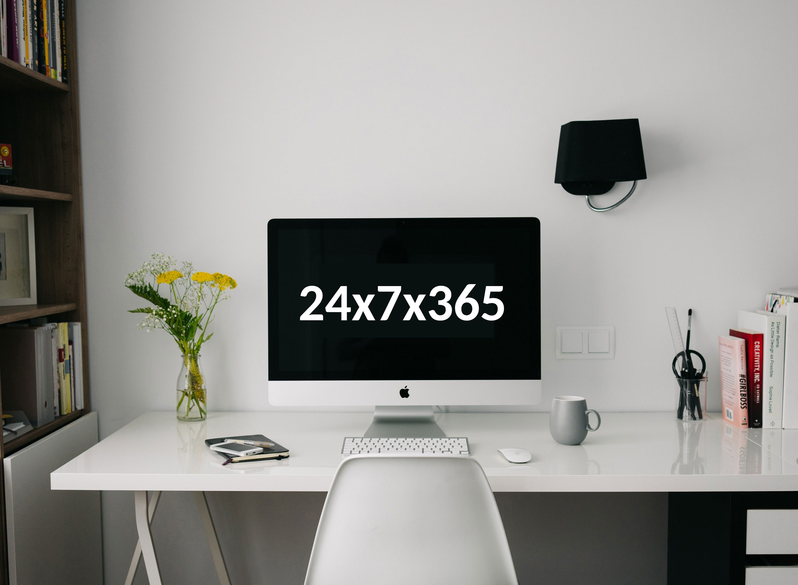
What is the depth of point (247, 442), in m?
1.41
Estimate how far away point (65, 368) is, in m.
1.69
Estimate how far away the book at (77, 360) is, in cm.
175.6
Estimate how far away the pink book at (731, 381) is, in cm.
164.2
